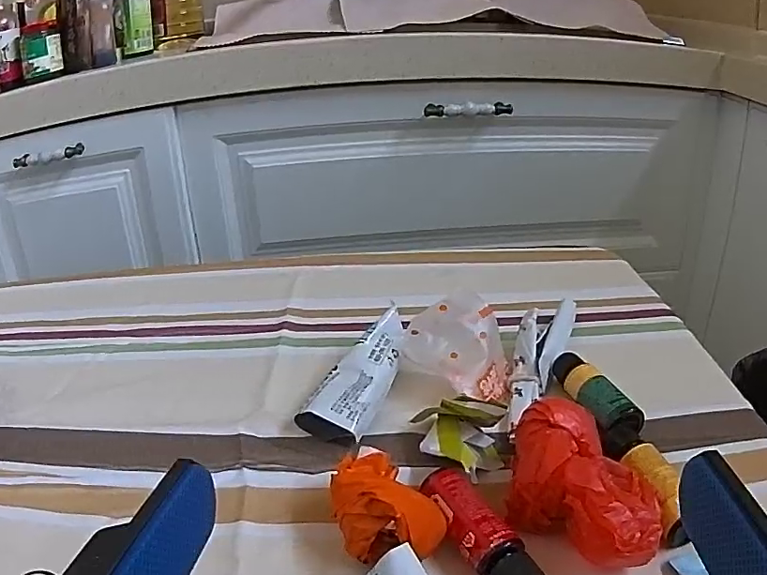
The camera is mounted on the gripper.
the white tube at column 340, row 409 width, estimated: 3.4 cm
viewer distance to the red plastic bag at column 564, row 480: 22.7 cm
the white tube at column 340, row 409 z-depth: 29.7 cm
